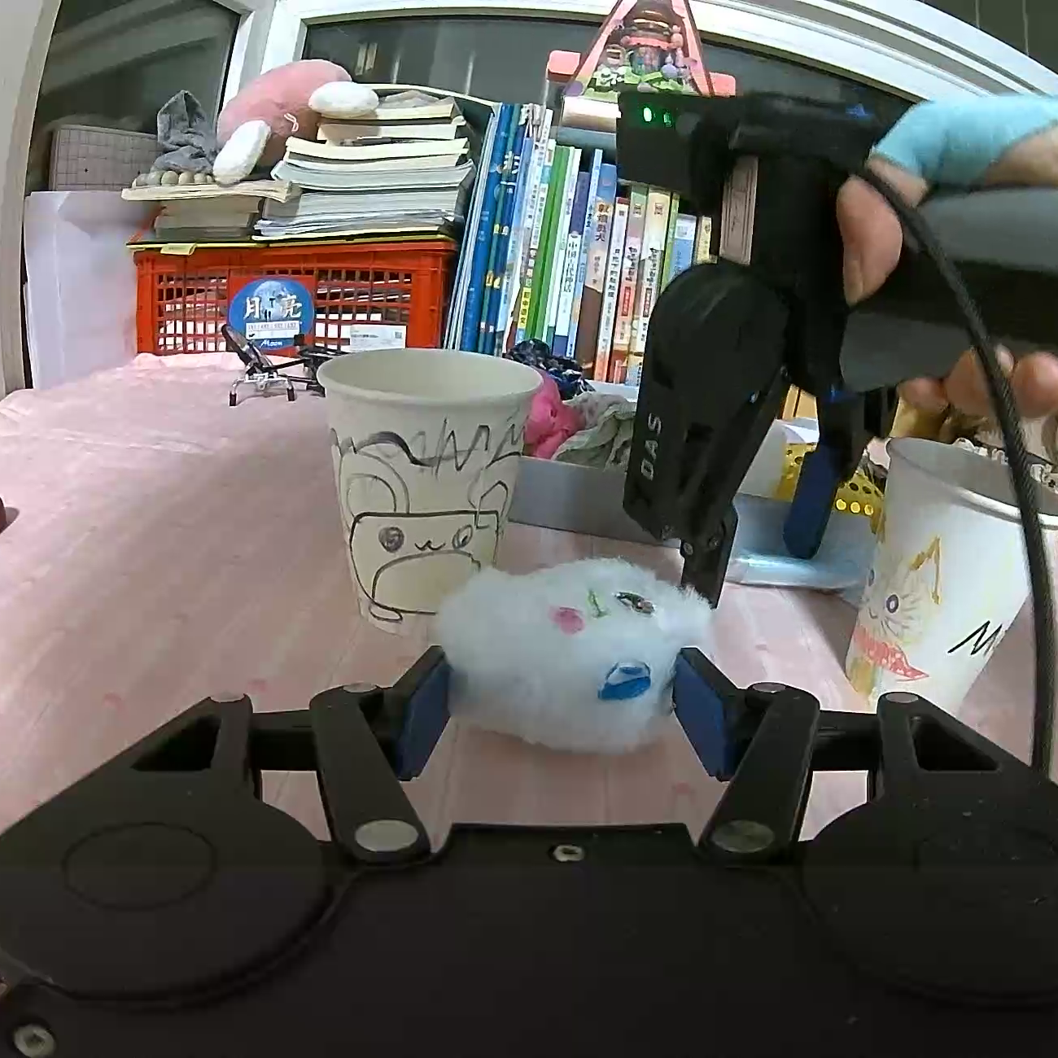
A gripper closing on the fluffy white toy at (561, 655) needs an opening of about 2.1 in.
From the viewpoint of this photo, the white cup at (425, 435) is 6.7 in away.
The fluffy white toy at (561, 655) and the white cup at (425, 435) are 3.0 in apart.
